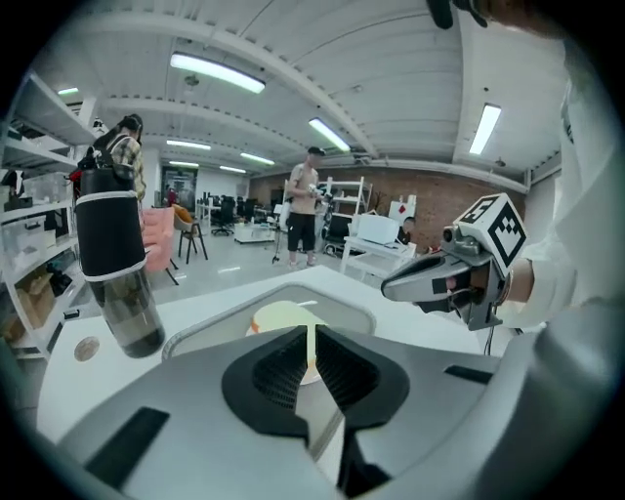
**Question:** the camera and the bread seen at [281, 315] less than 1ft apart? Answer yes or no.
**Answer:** Yes

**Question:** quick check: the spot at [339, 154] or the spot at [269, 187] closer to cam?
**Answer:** The spot at [339, 154].

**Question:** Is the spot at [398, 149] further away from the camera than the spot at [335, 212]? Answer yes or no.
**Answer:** No

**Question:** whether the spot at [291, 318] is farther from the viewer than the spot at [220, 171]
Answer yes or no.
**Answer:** No

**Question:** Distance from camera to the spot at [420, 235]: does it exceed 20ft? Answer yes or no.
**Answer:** No

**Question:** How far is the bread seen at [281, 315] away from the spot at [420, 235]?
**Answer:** The distance is about 12.8ft.

